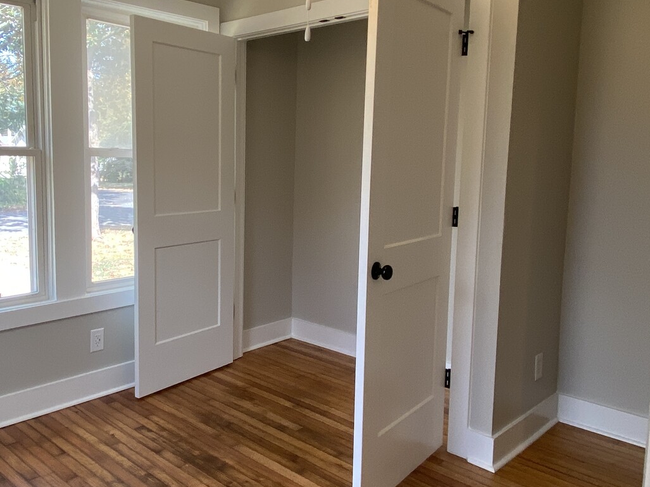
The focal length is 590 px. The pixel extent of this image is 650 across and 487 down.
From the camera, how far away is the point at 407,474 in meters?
2.62

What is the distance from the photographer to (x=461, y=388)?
2772mm

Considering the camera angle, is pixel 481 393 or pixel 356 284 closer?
pixel 481 393

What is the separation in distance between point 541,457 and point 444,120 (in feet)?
5.27

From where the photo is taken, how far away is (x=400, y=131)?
2.25 m

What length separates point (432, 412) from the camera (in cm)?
278

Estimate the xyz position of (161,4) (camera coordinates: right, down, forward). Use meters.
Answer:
(-0.96, -1.39, 3.27)

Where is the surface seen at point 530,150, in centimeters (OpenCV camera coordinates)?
(89, -42, 272)

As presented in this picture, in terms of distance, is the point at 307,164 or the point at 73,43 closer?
the point at 73,43

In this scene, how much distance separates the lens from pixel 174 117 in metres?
3.19

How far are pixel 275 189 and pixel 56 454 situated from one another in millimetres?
2275

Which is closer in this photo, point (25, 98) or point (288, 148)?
point (25, 98)

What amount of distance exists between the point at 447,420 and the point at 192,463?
4.20 ft

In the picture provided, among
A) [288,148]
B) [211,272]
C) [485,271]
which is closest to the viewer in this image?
[485,271]

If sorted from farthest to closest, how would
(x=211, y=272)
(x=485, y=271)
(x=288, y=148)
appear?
(x=288, y=148) > (x=211, y=272) > (x=485, y=271)

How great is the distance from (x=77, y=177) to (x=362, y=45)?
2034mm

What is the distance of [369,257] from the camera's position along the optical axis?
7.01 feet

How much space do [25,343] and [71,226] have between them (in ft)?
2.10

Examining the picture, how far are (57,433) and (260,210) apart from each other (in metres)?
1.96

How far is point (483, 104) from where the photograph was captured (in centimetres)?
258

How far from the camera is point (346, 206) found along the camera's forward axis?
13.4 feet

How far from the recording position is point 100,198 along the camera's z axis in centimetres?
322

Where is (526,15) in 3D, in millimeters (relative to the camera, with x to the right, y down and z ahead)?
(815, -949, 2526)
